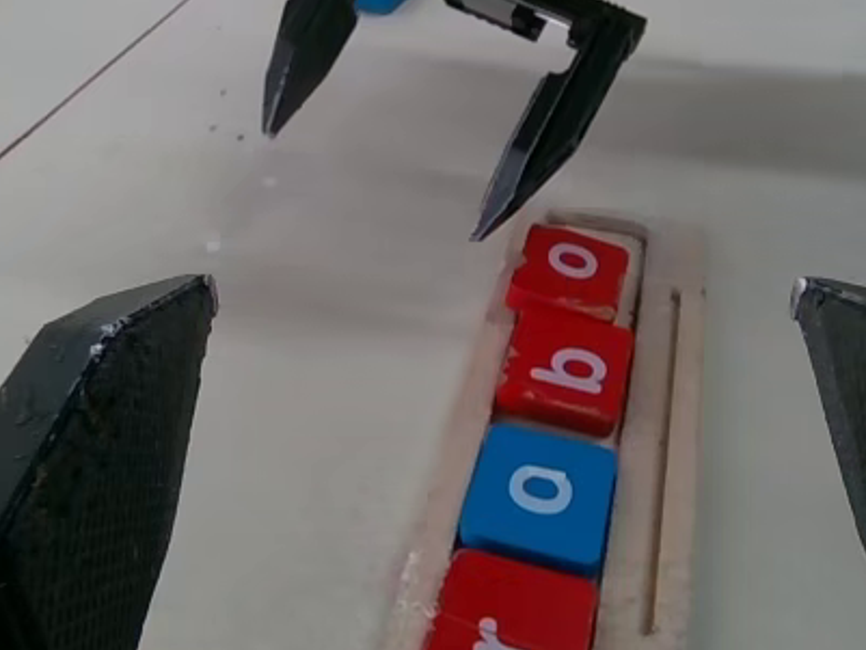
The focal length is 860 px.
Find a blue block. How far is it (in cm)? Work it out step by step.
Location: (540, 495)
Edges: (471, 481), (608, 514)
Apparent size = √((608 - 471)² + (514 - 481)²) = 141 px
Actual size ≈ 3.1 cm
Distance = focal length · actual size / apparent size = 860 · 3.1 / 141 = 18.9 cm
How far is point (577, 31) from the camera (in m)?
0.243
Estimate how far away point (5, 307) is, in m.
0.241
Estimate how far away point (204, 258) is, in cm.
25.7
